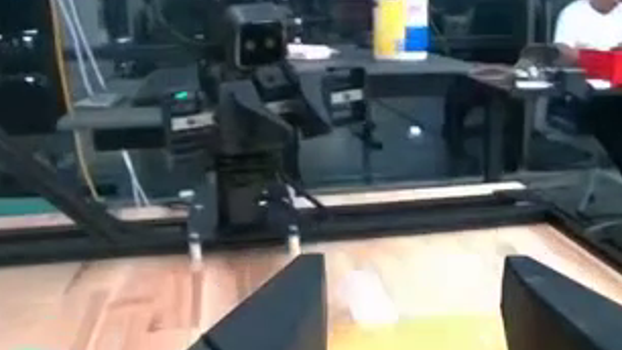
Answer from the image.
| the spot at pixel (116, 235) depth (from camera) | 75.7 centimeters |
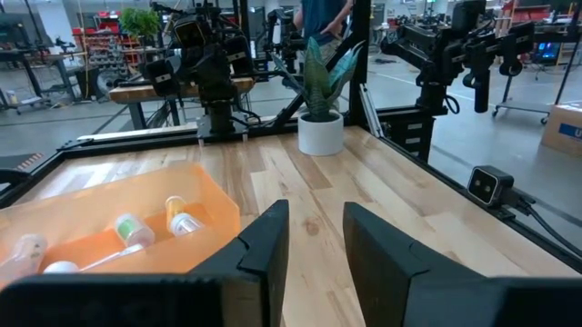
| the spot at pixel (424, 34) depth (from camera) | 77.7 centimeters |
